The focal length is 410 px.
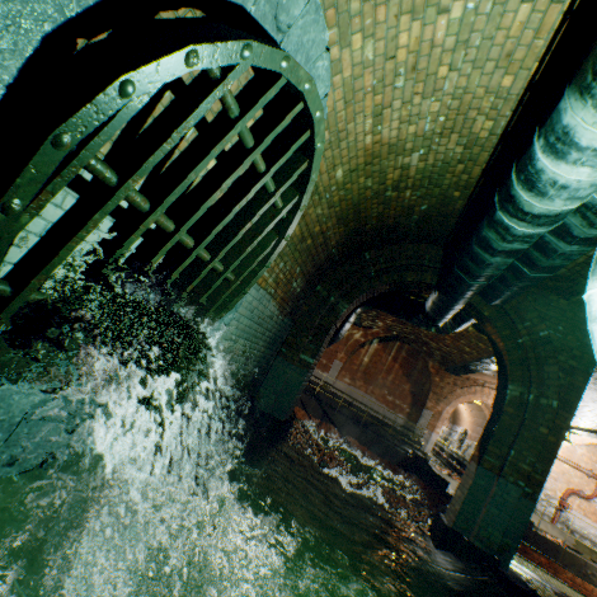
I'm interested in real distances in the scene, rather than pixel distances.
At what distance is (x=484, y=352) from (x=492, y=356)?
0.64 metres

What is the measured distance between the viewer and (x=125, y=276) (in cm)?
244

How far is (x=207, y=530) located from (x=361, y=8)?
430cm

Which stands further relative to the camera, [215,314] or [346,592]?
[346,592]

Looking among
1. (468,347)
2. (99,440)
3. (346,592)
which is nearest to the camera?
(99,440)

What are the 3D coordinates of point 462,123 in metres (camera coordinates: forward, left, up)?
(4.27, -1.69, 1.82)

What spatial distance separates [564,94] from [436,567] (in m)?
6.09

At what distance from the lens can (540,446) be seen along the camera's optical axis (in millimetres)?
6895

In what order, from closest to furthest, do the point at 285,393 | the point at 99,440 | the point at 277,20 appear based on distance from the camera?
1. the point at 277,20
2. the point at 99,440
3. the point at 285,393

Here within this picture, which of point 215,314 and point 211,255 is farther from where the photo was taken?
point 215,314

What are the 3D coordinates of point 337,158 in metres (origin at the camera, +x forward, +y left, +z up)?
(4.45, -0.41, 1.55)

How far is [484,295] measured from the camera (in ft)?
24.1

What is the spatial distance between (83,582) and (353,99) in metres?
4.05

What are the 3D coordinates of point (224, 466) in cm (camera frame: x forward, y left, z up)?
(500, 92, -204)

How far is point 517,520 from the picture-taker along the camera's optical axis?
6.82 meters

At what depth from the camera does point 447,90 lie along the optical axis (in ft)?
12.5

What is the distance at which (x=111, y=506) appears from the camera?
9.50ft

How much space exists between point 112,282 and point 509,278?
5606 millimetres

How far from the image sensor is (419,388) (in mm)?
21701

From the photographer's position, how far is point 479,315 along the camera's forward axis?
7829 mm

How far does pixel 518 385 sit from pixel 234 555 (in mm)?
5695

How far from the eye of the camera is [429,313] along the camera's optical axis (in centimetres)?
892

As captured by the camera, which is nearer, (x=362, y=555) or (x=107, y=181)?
(x=107, y=181)
